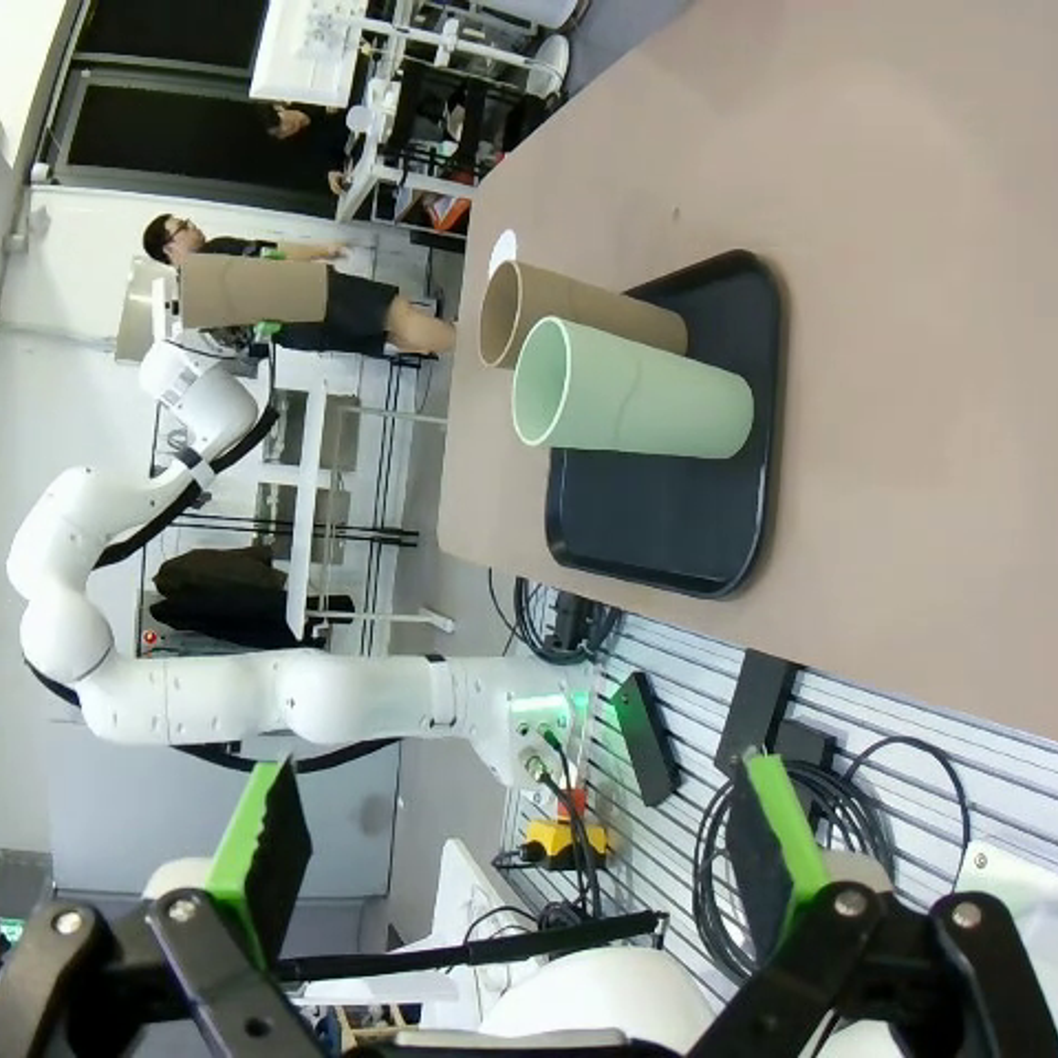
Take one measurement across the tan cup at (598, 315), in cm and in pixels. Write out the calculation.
Actual size ≈ 16.1 cm
Edges: (481, 315), (675, 315)
Size in the image = 675 - 481 = 194 px
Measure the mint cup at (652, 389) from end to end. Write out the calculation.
Actual size ≈ 17.1 cm
Edges: (515, 380), (750, 396)
Size in the image = √((750 - 515)² + (396 - 380)²) = 236 px
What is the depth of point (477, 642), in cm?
339.4
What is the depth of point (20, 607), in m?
3.975
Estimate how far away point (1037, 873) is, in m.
0.405
